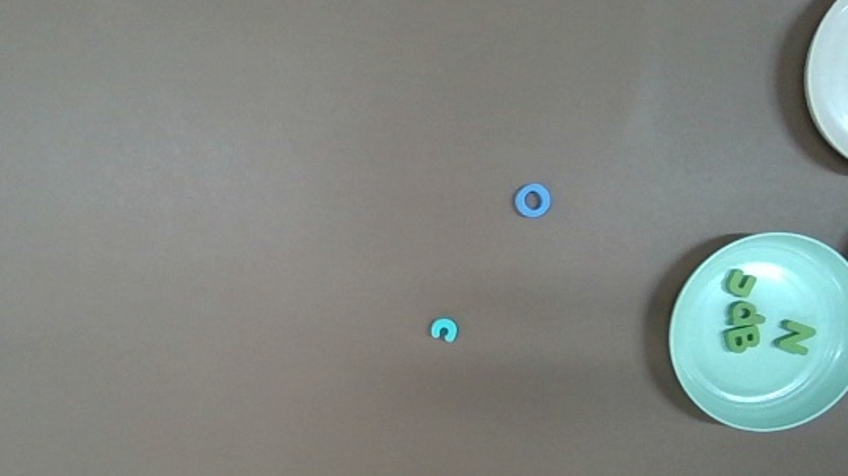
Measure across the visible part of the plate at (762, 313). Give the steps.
Actual size ≈ 19.6 cm
Edges: (760, 234), (760, 431)
Size in pixels = 431 − 234 = 197 px
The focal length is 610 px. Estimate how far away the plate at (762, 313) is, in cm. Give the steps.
Depth = focal length × actual size / size in pixels = 610 × 19.6 / 197 = 60.7 cm
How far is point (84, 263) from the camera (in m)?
0.608
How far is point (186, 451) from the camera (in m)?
0.627
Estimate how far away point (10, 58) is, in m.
0.588
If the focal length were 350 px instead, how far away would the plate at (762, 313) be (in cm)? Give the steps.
Depth = focal length × actual size / size in pixels = 350 × 19.6 / 197 = 34.8 cm
